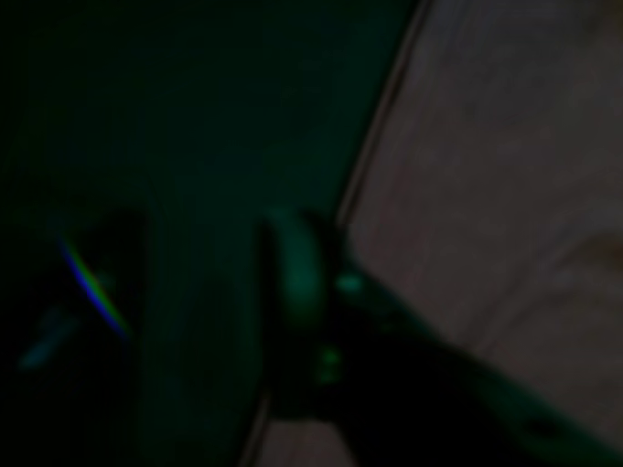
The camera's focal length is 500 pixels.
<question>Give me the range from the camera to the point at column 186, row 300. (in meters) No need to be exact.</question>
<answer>0.16 m</answer>
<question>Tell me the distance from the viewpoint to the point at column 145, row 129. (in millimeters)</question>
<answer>157 mm</answer>
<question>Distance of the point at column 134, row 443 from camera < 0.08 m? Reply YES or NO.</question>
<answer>NO</answer>
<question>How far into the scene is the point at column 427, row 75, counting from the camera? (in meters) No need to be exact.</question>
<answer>0.22 m</answer>
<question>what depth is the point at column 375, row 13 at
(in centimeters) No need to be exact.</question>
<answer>20 cm</answer>
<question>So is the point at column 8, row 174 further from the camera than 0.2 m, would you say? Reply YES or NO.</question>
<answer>NO</answer>
